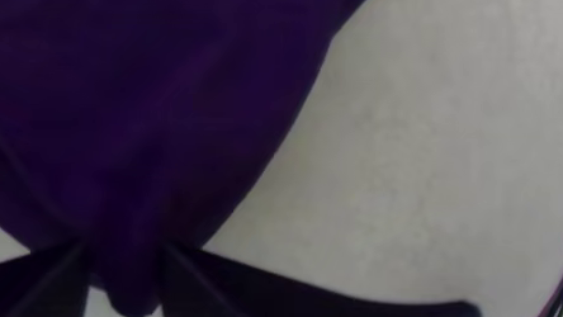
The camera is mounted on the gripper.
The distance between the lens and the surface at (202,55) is 12.2 centimetres.
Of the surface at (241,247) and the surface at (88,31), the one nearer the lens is the surface at (88,31).
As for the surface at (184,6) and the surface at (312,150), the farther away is the surface at (312,150).
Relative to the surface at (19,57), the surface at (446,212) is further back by 7.9 centimetres.
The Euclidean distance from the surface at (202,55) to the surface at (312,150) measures 4.8 centimetres.
